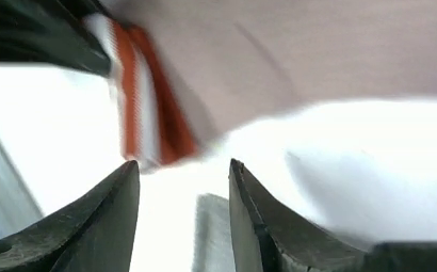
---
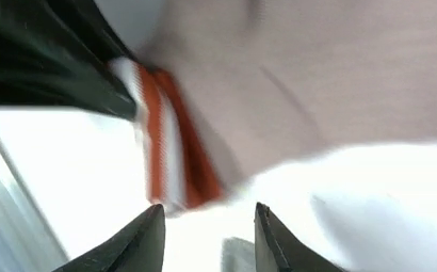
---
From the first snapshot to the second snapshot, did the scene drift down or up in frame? down
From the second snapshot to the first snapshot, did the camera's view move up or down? down
